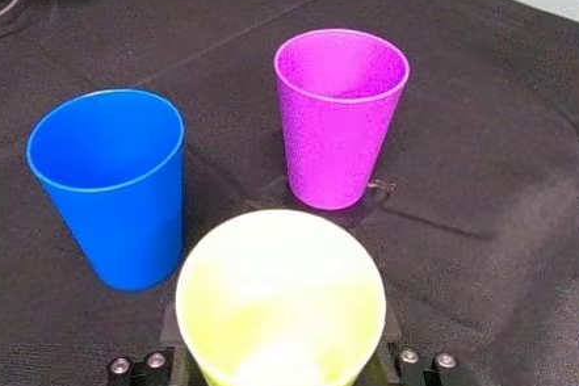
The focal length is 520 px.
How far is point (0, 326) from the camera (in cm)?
23.9
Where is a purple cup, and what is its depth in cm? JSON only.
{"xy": [339, 112], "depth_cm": 22.8}
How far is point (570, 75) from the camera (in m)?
0.378
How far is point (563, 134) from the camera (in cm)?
33.0
